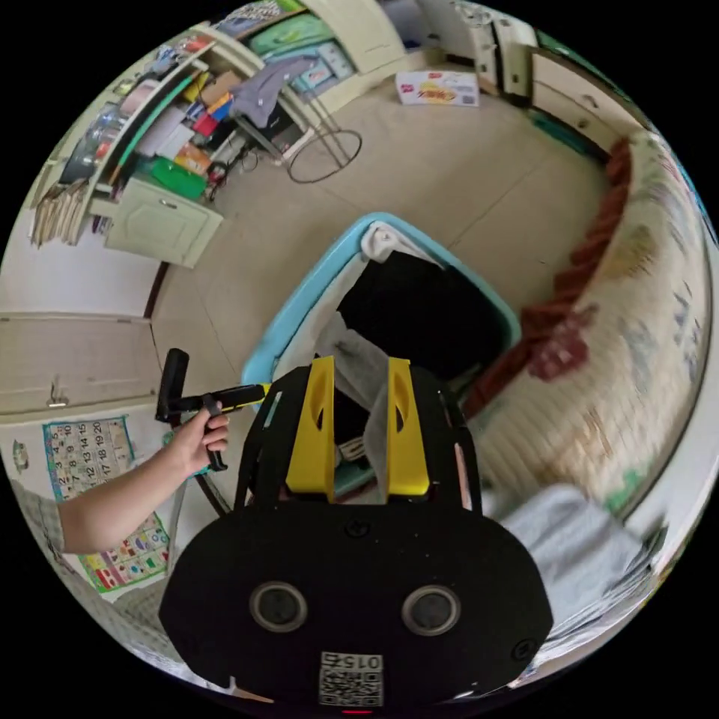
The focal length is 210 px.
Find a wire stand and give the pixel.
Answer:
[325, 153]

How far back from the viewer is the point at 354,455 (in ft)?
1.158

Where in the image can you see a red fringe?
(577, 277)

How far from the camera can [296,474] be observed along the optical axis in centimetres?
6.2

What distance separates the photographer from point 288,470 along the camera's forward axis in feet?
0.208

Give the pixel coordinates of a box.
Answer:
[438, 88]

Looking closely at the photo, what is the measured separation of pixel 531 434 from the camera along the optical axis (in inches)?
5.12

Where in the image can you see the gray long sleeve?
[573,544]

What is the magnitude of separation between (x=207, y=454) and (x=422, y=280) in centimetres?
41.4

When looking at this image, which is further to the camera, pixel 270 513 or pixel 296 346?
pixel 296 346

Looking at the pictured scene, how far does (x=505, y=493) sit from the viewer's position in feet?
0.404

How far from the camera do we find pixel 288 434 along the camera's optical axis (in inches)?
2.97

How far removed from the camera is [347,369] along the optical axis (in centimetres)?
30.4

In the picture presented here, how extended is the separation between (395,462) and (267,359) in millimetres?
424

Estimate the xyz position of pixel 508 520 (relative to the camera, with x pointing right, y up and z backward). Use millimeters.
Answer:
(115, -120, -115)

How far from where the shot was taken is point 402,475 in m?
0.062

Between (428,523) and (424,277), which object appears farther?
(424,277)

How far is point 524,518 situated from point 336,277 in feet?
1.447

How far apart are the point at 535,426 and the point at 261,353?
0.450 metres

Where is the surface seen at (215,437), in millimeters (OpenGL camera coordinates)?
(-200, -97, -240)
